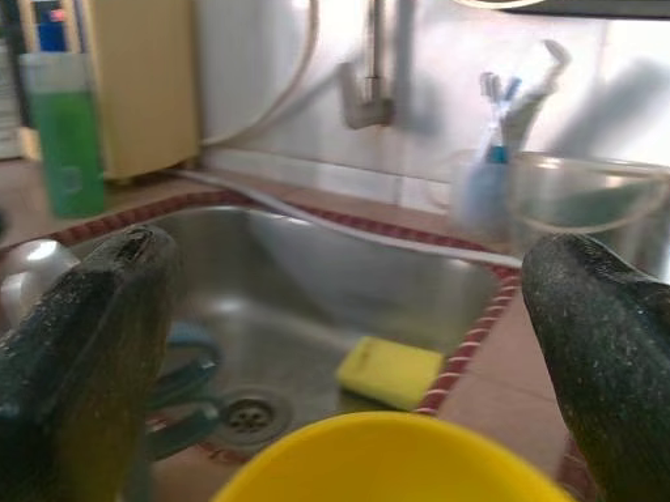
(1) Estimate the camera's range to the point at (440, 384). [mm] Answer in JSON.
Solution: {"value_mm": 317}
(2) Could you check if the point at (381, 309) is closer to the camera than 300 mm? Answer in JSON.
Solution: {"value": false}
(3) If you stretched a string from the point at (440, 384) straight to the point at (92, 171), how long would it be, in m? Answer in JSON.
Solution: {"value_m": 0.440}
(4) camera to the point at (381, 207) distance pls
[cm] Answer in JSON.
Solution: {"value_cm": 62.4}
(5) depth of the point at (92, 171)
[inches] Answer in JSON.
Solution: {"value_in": 22.0}
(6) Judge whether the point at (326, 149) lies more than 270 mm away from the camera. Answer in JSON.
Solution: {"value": true}
